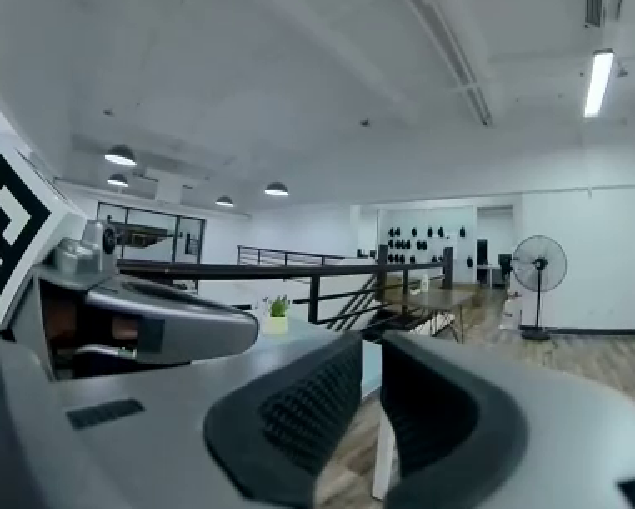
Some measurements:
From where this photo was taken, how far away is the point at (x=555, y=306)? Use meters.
The camera is 2.594 m from the point at (x=555, y=306).

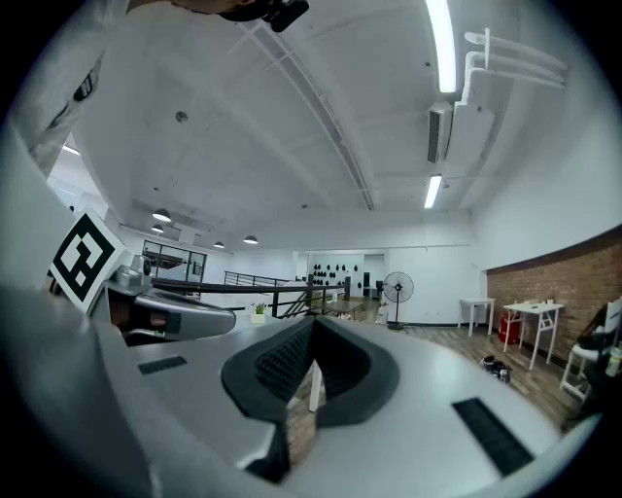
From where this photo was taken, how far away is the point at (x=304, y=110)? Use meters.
The camera is 1.764 m from the point at (x=304, y=110).

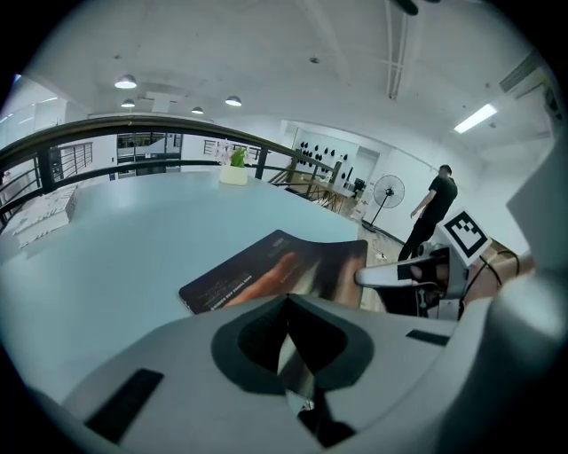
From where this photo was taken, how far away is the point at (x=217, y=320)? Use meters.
The camera is 0.060 m from the point at (x=217, y=320).

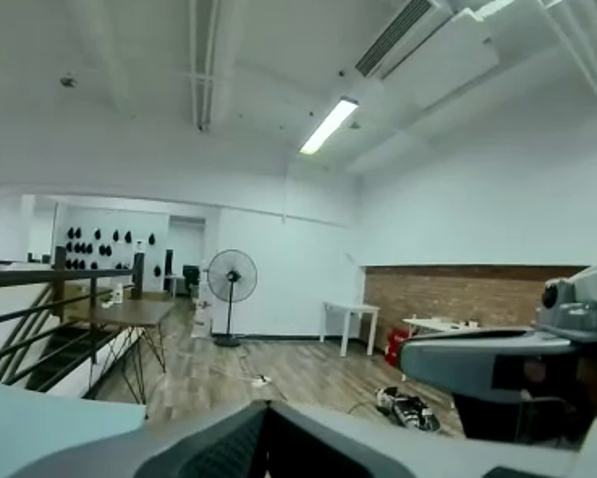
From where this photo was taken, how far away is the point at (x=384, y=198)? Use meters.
The camera is 3.903 m from the point at (x=384, y=198).

